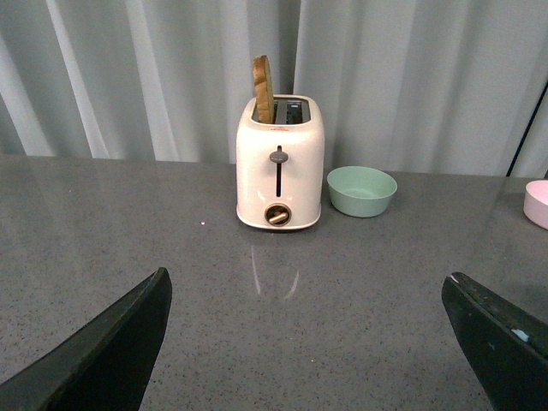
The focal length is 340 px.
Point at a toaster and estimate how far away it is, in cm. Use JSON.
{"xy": [280, 153], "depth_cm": 44.7}
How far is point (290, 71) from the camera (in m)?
0.66
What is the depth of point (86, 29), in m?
0.64
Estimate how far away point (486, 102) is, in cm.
65.1
